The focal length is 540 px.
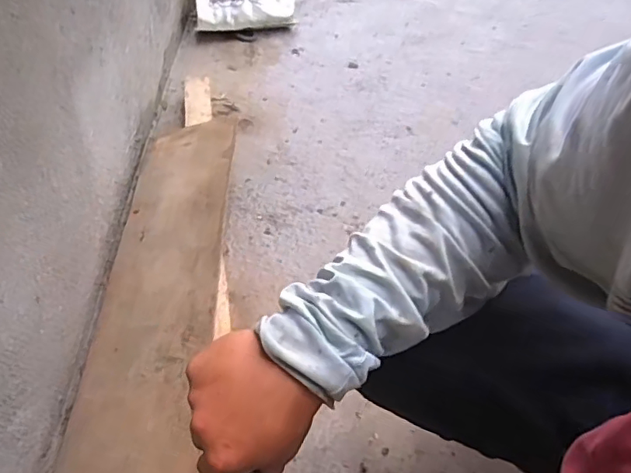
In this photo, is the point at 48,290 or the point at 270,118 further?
the point at 270,118

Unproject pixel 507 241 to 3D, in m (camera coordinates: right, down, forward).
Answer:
(0.127, 0.006, 0.390)

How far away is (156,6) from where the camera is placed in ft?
3.720

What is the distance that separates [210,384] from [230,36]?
1.229 metres

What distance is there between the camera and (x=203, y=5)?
1371 millimetres

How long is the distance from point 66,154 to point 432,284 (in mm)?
530

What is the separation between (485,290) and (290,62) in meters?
1.078

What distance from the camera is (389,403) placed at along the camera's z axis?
0.477 metres

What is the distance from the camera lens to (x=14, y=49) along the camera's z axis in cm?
54.9

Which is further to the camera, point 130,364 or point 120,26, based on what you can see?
point 120,26

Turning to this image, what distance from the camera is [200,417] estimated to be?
0.352 m

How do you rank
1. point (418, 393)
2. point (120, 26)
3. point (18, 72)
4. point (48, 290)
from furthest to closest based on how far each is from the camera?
point (120, 26)
point (48, 290)
point (18, 72)
point (418, 393)

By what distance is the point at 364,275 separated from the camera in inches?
14.78

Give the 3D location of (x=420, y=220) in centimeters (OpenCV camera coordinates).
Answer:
(7.0, -1.0, 39.3)

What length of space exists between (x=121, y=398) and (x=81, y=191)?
11.78 inches

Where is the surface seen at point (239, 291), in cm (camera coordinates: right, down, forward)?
(-12.6, 9.1, 85.0)

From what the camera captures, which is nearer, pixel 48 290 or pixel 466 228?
pixel 466 228

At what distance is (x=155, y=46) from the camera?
3.692ft

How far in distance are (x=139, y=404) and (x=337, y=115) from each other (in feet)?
2.554

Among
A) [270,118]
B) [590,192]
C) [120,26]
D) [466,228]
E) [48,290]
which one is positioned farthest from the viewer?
[270,118]

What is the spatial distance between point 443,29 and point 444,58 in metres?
0.135

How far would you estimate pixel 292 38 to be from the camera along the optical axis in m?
1.425

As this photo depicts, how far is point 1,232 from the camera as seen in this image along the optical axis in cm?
52.4
